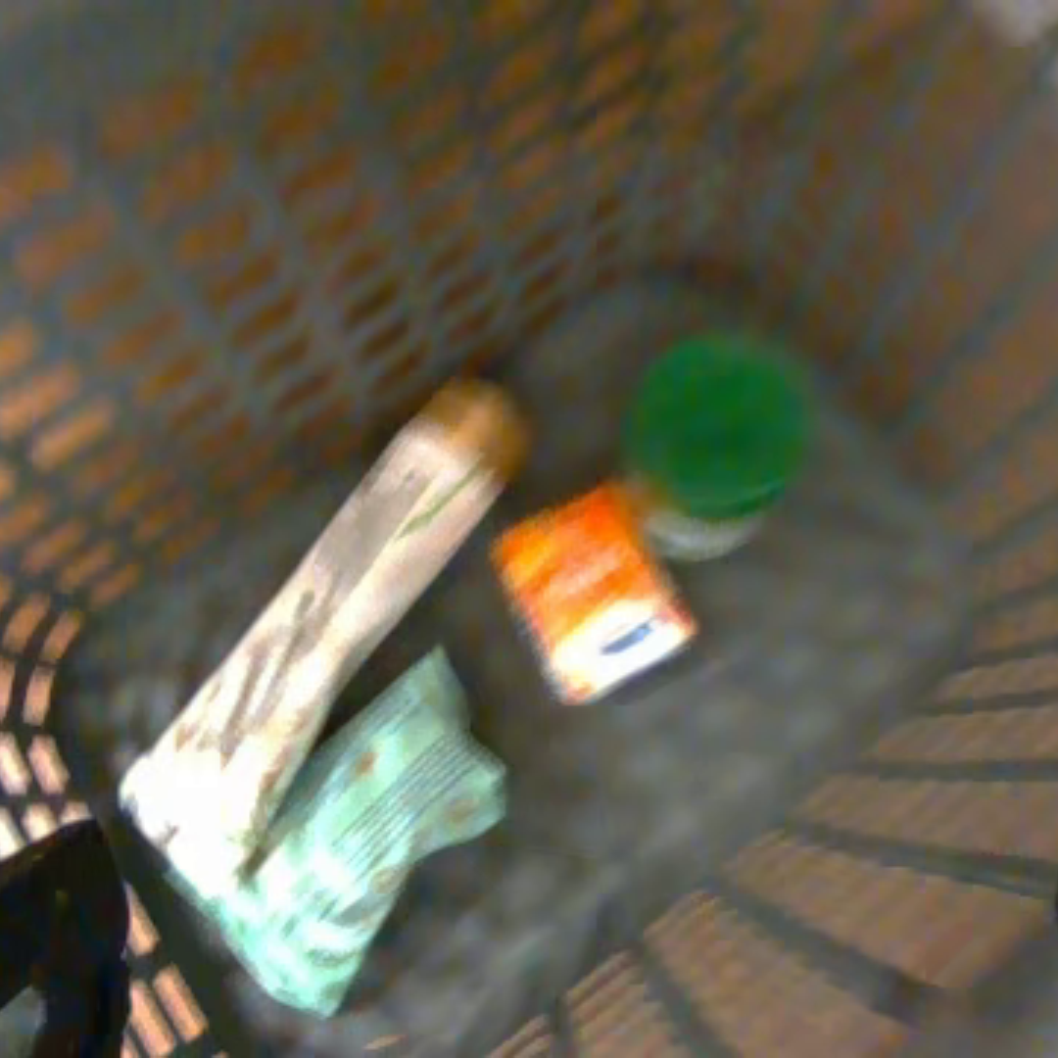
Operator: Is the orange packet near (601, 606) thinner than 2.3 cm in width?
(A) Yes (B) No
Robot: (B) No
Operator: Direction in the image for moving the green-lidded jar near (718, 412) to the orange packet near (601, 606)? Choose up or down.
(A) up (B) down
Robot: (B) down
